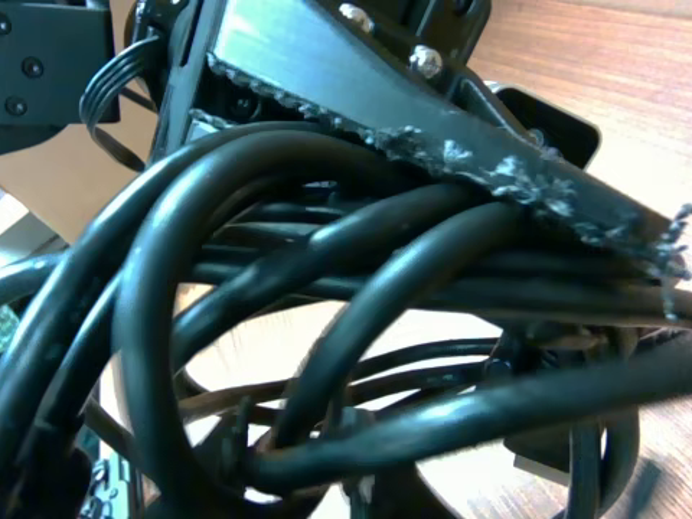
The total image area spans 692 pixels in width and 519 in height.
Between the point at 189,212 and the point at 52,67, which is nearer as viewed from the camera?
the point at 189,212

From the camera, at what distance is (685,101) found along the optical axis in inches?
17.96

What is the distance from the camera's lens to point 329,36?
0.077 metres

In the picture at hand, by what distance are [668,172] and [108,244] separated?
0.474 m

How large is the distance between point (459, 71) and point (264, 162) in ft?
0.205

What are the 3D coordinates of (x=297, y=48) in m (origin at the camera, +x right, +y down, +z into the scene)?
(-0.009, -0.037, 0.081)

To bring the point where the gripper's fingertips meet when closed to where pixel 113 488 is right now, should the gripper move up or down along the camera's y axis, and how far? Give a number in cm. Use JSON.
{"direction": "down", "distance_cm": 19.0}

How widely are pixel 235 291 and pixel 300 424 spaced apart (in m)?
0.022

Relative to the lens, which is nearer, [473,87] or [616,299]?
[616,299]

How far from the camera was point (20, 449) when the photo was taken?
0.062m

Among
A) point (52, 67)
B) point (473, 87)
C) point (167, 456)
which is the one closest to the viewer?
point (167, 456)

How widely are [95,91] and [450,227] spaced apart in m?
0.130

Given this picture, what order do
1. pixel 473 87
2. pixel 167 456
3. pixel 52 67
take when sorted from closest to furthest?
pixel 167 456, pixel 473 87, pixel 52 67

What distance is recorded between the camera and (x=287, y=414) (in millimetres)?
70

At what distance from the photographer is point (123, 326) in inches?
2.27

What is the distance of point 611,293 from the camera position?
6.8cm

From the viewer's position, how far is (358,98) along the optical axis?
0.074 m

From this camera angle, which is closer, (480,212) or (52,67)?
(480,212)

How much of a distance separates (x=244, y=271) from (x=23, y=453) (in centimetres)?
4.1

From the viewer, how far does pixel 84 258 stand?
0.203 feet

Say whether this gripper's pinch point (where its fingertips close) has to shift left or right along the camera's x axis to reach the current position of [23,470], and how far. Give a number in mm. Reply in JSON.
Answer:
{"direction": "left", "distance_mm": 37}

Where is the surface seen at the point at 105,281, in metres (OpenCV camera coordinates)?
(-0.034, 0.003, 0.064)

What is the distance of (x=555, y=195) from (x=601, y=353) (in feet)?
0.126

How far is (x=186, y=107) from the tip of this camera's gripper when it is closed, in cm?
7.4

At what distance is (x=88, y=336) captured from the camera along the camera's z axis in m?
0.063

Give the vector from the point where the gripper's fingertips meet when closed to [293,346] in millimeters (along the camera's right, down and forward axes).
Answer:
(-46, 55, 386)

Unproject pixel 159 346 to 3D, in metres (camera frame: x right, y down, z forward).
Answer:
(-0.024, 0.011, 0.058)
